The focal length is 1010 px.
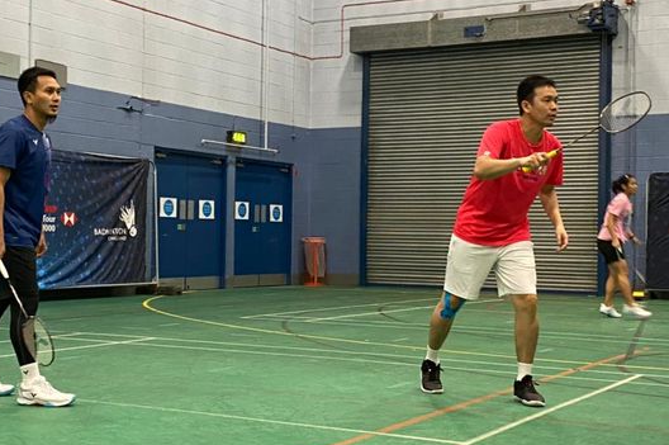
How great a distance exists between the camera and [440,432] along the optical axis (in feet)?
18.8

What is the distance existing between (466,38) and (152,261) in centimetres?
859

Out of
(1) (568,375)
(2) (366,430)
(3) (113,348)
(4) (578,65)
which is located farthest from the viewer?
(4) (578,65)

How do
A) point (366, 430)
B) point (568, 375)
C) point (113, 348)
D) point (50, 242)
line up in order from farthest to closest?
point (50, 242) > point (113, 348) > point (568, 375) > point (366, 430)

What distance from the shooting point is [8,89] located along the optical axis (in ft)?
54.8

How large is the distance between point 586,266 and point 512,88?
4.22m

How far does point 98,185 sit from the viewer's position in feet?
59.9

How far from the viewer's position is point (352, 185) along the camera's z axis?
2442 cm

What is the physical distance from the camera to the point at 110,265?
18581 millimetres

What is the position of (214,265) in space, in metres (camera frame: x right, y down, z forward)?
(-2.62, 0.94, 22.04)

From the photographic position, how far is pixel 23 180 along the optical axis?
6.42 meters

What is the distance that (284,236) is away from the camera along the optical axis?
79.8 ft

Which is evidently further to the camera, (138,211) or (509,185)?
(138,211)

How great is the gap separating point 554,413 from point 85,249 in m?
12.9

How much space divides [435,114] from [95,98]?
8305 mm

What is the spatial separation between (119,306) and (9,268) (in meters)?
9.89

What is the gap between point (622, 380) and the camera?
8.00m

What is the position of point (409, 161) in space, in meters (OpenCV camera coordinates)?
(1.76, -1.42, 23.69)

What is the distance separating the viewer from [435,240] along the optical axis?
76.6ft

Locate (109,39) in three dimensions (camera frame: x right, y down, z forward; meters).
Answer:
(-4.23, -3.43, 18.83)

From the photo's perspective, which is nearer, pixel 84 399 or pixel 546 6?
pixel 84 399

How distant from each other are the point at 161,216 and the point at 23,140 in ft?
46.2

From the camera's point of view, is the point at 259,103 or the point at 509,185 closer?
the point at 509,185
